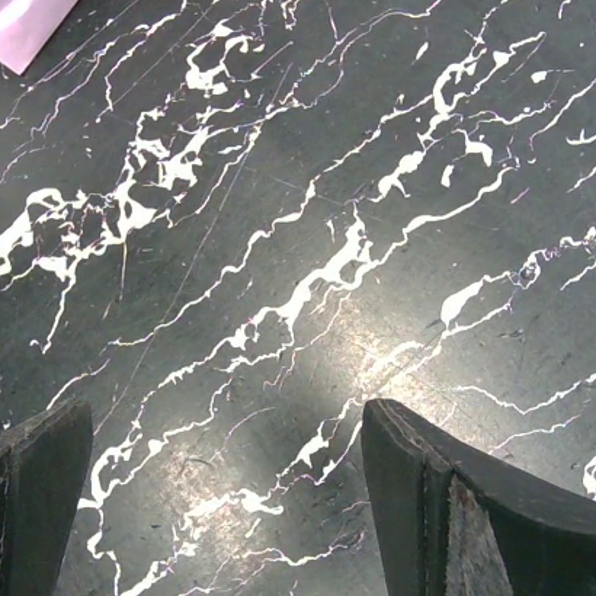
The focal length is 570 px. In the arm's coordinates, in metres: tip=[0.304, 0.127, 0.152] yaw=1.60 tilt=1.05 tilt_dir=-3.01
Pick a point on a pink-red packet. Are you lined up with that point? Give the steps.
Pink-red packet: at (10, 22)
Spot straight below the gripper: (280, 421)
Gap right in the image ≈ -0.135 m
Gap up in the image ≈ 0.206 m
Image right, in the arm's axes = (cos(yaw), sin(yaw)) = (cos(1.60), sin(1.60)) = (-0.029, 1.000)
Image up, in the arm's axes = (-sin(yaw), cos(yaw)) = (-1.000, -0.029)
Move = gap right × image right + gap up × image up = -0.135 × (-0.029, 1.000) + 0.206 × (-1.000, -0.029) = (-0.202, -0.141) m
New position = tip + move = (0.304, 0.127) + (-0.202, -0.141) = (0.102, -0.014) m
Length of the move = √((-0.202)² + (-0.141)²) = 0.246 m
Lined up (within 0.02 m)? 0.246 ≥ 0.02, so no
